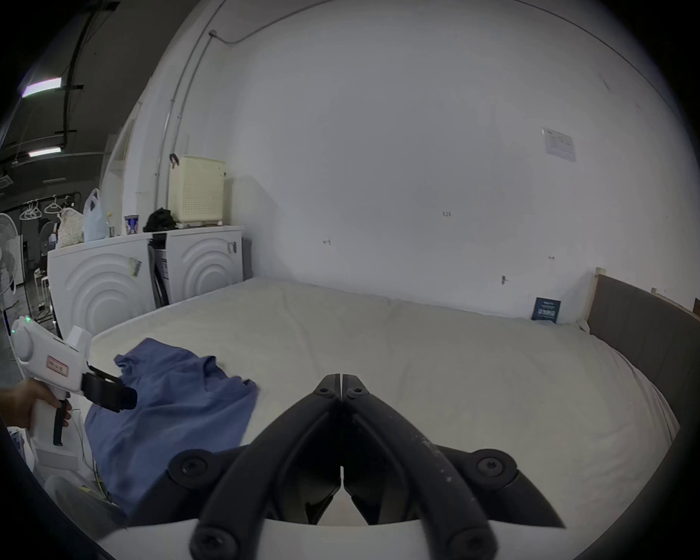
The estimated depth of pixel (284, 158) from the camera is 1220mm.
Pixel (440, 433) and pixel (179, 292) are 1246mm apart.
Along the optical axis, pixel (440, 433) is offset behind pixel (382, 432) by 243mm.
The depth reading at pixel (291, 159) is 1207mm.
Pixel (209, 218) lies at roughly 1259mm from the camera.
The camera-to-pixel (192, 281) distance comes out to 979mm.
